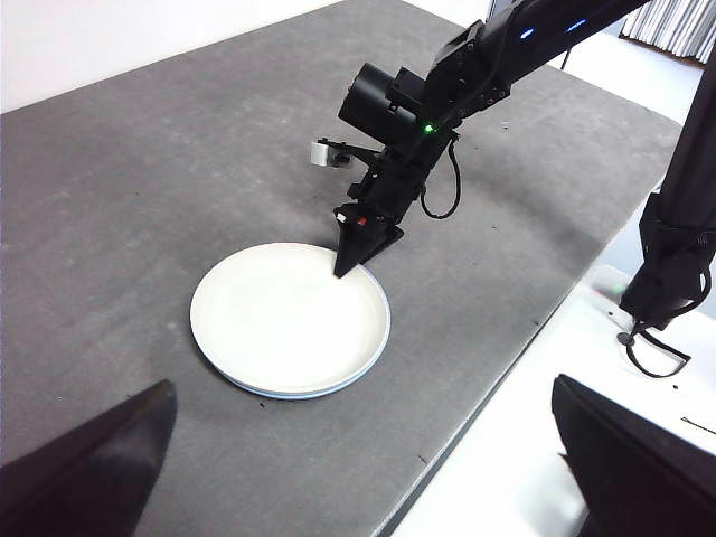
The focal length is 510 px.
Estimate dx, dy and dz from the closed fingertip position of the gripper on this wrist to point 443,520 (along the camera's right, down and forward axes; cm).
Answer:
(6.4, 18.5, 31.2)

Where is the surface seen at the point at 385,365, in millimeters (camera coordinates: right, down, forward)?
(19, 101, 530)

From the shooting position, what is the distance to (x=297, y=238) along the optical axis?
0.642m

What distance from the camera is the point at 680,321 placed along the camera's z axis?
60.2cm

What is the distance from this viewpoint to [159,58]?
89.9 cm

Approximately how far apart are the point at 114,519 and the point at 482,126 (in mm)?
857

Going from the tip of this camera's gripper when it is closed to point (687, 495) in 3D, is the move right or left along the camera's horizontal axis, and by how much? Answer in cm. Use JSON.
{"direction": "right", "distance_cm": 4.7}

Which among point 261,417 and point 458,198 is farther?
point 458,198

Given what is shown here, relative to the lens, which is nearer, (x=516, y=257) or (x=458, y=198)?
(x=516, y=257)

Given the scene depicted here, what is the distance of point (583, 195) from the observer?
2.506 feet

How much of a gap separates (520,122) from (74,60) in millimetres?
730

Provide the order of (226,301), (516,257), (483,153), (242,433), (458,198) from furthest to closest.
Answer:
(483,153) > (458,198) > (516,257) > (226,301) > (242,433)

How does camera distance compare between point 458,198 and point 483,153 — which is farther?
point 483,153

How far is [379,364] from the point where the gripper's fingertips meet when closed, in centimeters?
41.4

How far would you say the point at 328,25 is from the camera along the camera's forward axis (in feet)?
3.488

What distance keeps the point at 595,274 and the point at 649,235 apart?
107 millimetres

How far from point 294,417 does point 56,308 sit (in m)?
0.282

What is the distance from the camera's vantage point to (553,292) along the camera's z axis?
625 mm

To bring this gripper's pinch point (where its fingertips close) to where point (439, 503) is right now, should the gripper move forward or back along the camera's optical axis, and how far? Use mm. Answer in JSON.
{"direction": "forward", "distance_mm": 321}

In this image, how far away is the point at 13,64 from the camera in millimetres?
724

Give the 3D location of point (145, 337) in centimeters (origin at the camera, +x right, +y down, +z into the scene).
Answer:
(-22.7, 7.0, 52.4)

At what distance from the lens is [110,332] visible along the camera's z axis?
524mm

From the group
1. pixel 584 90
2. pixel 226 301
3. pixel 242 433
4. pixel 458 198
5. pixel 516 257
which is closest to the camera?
pixel 242 433

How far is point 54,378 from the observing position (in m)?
0.484

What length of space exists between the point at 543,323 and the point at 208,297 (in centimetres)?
37.9

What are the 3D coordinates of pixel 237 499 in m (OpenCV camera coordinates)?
(-0.108, 0.193, 0.428)

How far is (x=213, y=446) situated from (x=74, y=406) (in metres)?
0.135
